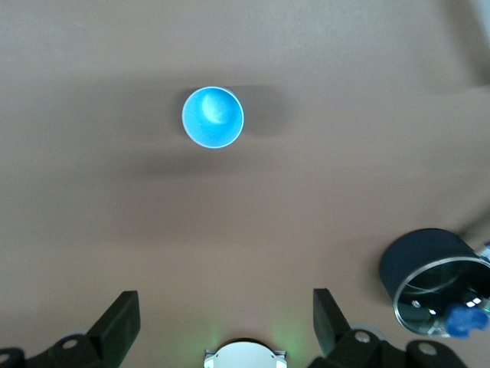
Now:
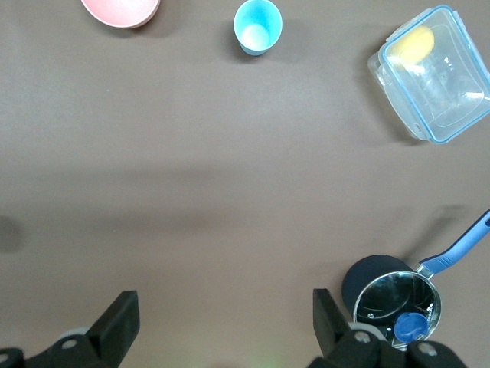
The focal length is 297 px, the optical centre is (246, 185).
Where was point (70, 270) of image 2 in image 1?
[75, 241]
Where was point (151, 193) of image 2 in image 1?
[154, 159]
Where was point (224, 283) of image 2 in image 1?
[245, 256]
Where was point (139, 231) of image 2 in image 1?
[145, 202]
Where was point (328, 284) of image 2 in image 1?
[363, 261]
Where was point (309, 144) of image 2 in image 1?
[355, 93]
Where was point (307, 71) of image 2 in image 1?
out of view
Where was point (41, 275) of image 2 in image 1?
[47, 246]
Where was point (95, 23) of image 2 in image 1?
out of view
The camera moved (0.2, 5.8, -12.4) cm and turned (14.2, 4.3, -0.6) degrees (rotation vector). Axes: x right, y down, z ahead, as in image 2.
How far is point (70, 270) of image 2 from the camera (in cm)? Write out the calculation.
Same point in image 1: (75, 241)
Lens distortion: small
Corrected for the turn = (75, 241) rotated by (-14.2, -4.3, 0.6) degrees = (26, 326)
Parallax in y = 326 − 270 = 56 px
Pixels from centre = 326 − 185 = 141 px
Depth = (focal length × move down − pixels from centre × move ahead) / parallax = (297 × 5.8 − 141 × (-12.4)) / 56 = (1722.6 − (-1748.4)) / 56 = 3471 / 56 = 62.0 cm
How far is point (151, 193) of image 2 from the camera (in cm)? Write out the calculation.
Same point in image 1: (154, 159)
Lens distortion: small
Corrected for the turn = (154, 159) rotated by (-14.2, -4.3, 0.6) degrees = (128, 232)
Parallax in y = 232 − 193 = 39 px
Pixels from centre = 232 − 185 = 47 px
Depth = (focal length × move down − pixels from centre × move ahead) / parallax = (297 × 5.8 − 47 × (-12.4)) / 39 = (1722.6 − (-582.8)) / 39 = 2305.4 / 39 = 59.1 cm
